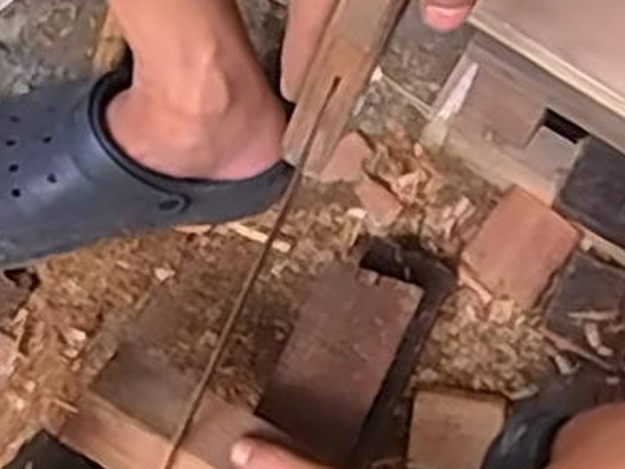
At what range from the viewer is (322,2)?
0.352m

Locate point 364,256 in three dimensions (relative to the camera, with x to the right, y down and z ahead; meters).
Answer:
(0.036, 0.015, 0.725)

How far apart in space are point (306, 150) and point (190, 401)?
22.9 centimetres

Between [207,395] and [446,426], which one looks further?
[446,426]

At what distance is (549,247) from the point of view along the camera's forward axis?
29.33 inches

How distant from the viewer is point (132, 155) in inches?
26.80

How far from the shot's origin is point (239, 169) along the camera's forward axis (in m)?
0.721

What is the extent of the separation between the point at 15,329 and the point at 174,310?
0.368 ft

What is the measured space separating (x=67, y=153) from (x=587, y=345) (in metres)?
0.375

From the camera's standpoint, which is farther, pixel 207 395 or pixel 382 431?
pixel 382 431

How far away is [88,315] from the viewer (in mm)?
749

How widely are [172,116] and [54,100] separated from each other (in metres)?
0.098

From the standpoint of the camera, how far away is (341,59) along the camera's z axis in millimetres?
358

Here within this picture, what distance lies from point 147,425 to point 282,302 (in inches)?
8.14

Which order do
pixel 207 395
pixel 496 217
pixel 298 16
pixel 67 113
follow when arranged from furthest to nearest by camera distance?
1. pixel 496 217
2. pixel 67 113
3. pixel 207 395
4. pixel 298 16

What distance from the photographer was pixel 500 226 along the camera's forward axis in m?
0.748

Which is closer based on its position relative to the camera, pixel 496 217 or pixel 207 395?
pixel 207 395

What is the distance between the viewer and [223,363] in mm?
733

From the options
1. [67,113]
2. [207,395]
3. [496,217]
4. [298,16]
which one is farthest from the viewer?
[496,217]

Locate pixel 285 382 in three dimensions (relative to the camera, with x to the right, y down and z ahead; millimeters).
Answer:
(-17, 90, 645)

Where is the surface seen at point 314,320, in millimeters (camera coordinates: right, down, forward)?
(1, 53, 661)

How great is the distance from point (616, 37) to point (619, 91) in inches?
1.08

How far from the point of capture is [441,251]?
0.760m
